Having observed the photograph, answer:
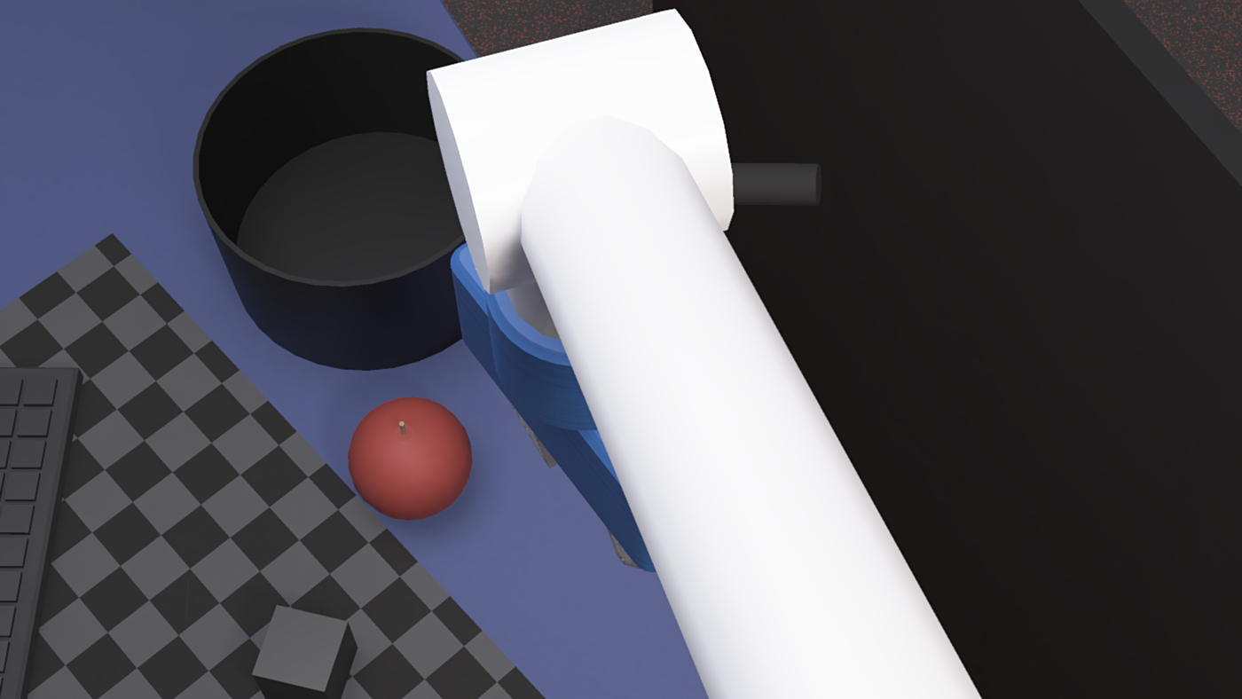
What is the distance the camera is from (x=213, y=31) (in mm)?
1144

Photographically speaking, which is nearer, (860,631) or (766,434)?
(860,631)

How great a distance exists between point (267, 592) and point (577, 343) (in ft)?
1.772

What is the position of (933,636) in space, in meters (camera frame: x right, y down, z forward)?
(0.064, 0.059, 0.375)

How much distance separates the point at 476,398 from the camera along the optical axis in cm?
101.4

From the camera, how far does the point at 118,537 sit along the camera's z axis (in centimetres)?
97.4

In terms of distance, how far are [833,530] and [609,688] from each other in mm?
562

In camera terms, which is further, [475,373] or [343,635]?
[475,373]

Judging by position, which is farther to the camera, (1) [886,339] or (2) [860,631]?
(1) [886,339]

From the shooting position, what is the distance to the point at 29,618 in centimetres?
93.7

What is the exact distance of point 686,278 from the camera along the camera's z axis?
0.451 meters

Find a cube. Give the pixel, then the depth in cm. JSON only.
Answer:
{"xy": [304, 656], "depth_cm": 90.1}

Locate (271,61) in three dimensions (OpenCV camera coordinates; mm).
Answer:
(-195, -160, 1017)

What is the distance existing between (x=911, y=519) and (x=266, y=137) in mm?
710

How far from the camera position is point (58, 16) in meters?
1.151

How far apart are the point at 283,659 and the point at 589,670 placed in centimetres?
15.5

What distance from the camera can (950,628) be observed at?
157.0cm

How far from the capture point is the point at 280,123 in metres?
1.060
